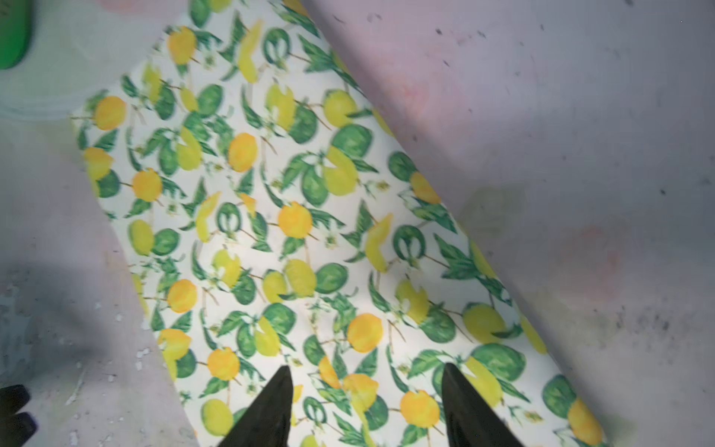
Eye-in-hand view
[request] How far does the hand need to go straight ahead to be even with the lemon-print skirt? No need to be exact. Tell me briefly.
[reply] About 79mm.
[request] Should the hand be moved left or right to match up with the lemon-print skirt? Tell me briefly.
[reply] The lemon-print skirt? left.
